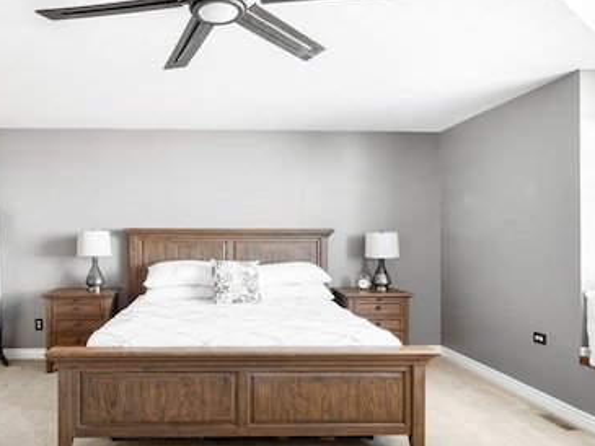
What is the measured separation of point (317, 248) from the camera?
17.0 ft

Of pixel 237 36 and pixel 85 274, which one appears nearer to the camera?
pixel 237 36

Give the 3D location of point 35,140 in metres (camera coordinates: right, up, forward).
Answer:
(-2.73, 0.86, 4.77)

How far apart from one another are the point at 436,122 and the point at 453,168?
509 millimetres

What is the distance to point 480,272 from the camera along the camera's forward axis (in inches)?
193

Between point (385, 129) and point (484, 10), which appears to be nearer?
point (484, 10)

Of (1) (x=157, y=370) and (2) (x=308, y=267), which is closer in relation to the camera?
(1) (x=157, y=370)

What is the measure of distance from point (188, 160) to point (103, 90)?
1498mm

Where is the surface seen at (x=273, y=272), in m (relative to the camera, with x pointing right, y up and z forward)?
(-0.25, -0.47, 4.61)

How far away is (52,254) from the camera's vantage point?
15.6 feet

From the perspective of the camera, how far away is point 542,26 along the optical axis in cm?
307

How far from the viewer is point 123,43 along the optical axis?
285cm

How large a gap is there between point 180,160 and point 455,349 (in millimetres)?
3416

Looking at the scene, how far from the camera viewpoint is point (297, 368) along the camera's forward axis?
9.07 ft

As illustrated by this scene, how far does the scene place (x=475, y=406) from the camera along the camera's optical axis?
3.86 m

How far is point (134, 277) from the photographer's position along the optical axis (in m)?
4.81

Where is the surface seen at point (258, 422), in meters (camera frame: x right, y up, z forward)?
(-0.23, -1.12, 2.73)

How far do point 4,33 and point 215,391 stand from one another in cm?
236

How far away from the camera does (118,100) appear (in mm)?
3905

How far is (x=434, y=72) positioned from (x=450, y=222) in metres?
2.12

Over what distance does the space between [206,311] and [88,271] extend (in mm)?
1953

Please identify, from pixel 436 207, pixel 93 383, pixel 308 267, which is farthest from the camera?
pixel 436 207

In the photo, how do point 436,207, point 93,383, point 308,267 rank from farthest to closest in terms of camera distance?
point 436,207, point 308,267, point 93,383
